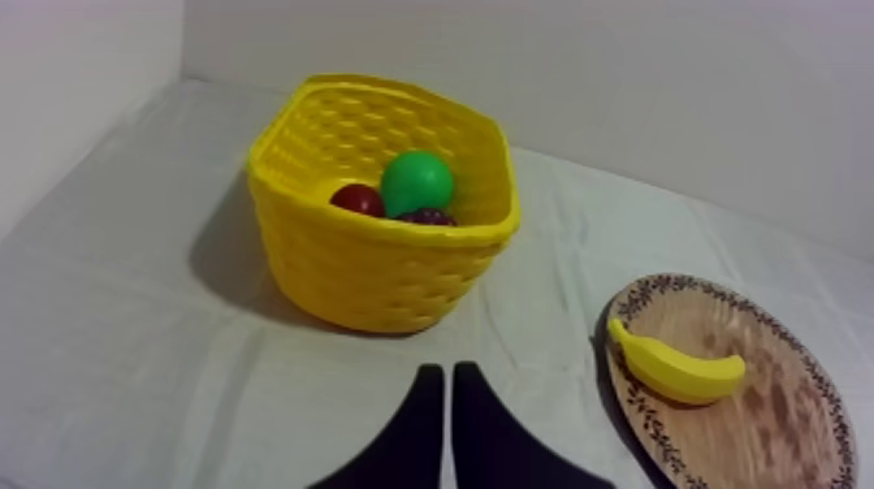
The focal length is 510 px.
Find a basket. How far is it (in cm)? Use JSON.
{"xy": [376, 273], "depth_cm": 30.3}
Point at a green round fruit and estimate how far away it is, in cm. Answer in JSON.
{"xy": [416, 182], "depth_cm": 42.5}
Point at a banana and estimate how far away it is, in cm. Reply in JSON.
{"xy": [675, 367], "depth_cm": 34.8}
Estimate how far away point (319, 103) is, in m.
0.436
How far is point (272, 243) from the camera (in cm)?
31.7
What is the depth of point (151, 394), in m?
0.278
